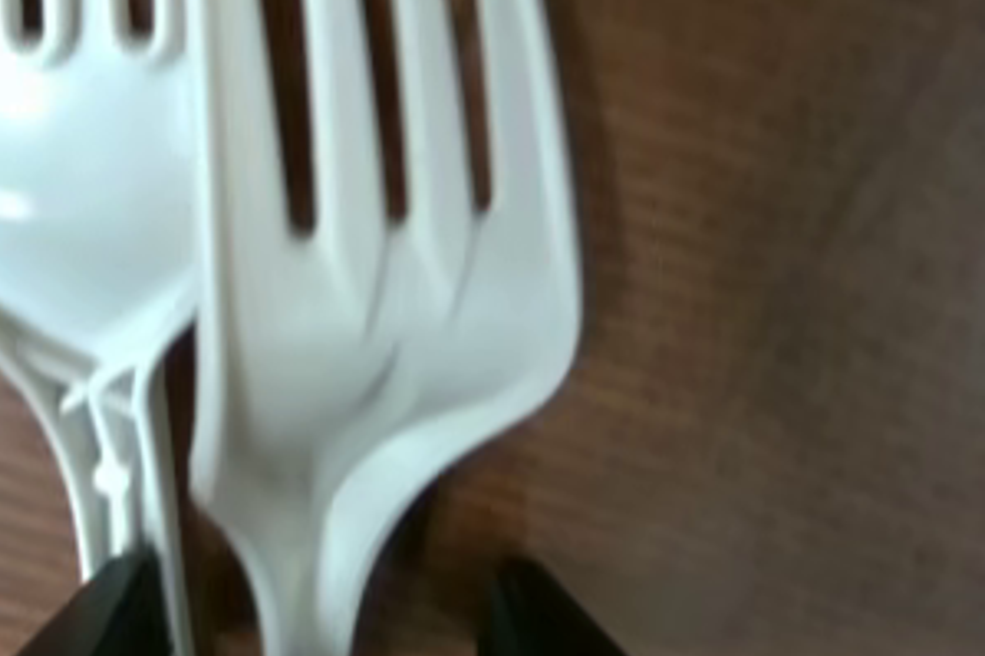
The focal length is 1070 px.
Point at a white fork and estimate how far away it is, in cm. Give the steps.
Location: (387, 328)
Opposite edges: (205, 246), (574, 235)
Size in the image = sqrt((574 - 205)**2 + (246 - 235)**2) = 369 px
Actual size ~ 2.8 cm
Depth = focal length * actual size / size in the image = 1070 * 2.8 / 369 = 8.1 cm
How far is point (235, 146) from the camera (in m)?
0.08
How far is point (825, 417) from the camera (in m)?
0.09
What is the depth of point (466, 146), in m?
0.08
